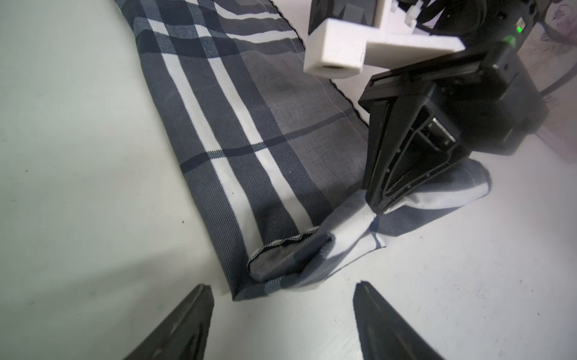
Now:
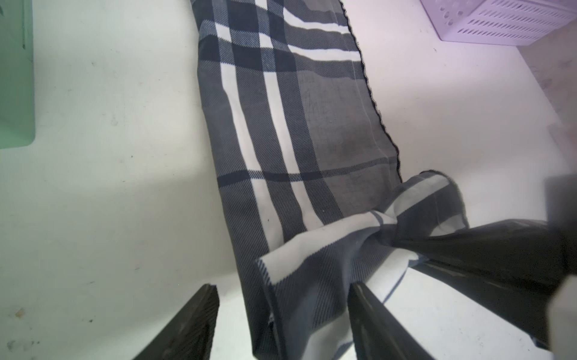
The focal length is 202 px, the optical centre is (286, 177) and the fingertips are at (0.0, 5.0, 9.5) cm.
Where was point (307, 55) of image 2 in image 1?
[247, 39]
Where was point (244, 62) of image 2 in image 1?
[185, 52]
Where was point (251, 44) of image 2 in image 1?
[189, 36]
